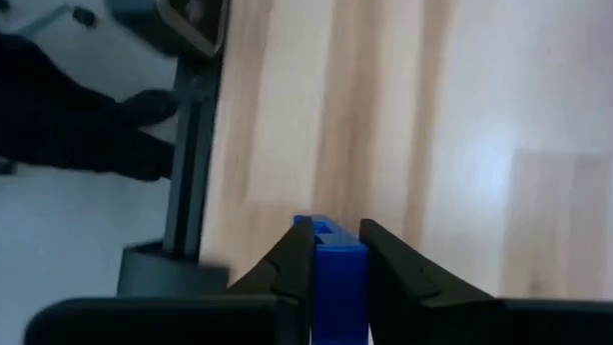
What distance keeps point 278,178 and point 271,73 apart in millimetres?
54

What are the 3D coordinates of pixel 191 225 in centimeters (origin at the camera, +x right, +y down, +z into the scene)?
(-6.1, 2.8, 16.9)

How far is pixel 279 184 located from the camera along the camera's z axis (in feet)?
0.53

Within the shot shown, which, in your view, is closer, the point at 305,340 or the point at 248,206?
the point at 305,340

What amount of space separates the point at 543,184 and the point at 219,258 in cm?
15.7

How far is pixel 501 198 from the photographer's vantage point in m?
0.14

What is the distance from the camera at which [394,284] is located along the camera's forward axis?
68 mm

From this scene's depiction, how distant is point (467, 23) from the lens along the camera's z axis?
0.500 feet

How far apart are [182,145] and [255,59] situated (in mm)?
59

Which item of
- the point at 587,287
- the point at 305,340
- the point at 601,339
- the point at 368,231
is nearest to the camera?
the point at 601,339

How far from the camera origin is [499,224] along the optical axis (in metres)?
0.14

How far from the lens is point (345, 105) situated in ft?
0.52

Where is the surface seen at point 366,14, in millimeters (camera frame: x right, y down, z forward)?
(30, -78, 161)

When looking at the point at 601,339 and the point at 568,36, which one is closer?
the point at 601,339

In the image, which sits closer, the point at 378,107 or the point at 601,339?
the point at 601,339

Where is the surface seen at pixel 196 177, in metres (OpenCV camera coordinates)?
(-0.058, 0.003, 0.170)

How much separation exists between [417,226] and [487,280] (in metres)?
0.04

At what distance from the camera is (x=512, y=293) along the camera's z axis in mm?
142

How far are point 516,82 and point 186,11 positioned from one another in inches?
5.91

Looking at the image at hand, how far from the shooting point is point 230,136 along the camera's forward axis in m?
0.17

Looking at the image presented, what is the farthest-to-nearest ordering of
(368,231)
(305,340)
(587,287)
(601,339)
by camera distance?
1. (587,287)
2. (368,231)
3. (305,340)
4. (601,339)

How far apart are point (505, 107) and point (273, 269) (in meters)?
0.14

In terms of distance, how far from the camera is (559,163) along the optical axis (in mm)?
142
